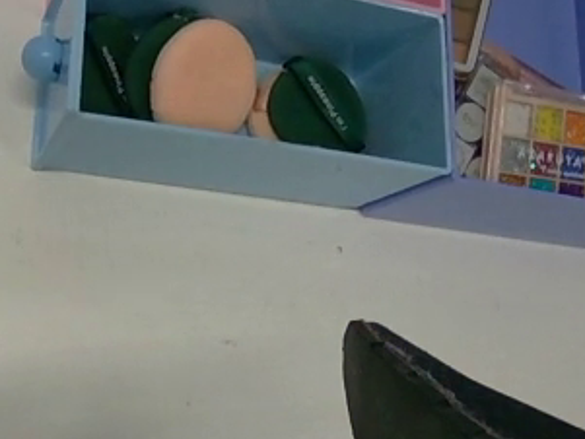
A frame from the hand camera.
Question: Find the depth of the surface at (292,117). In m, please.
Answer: About 0.367 meters

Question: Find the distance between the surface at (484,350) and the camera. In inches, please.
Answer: About 16.6 inches

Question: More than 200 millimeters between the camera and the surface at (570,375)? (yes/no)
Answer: Yes

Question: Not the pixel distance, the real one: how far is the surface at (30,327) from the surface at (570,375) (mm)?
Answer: About 299 millimeters

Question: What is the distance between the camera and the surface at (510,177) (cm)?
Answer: About 42.3 centimeters

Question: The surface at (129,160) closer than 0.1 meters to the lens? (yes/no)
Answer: No

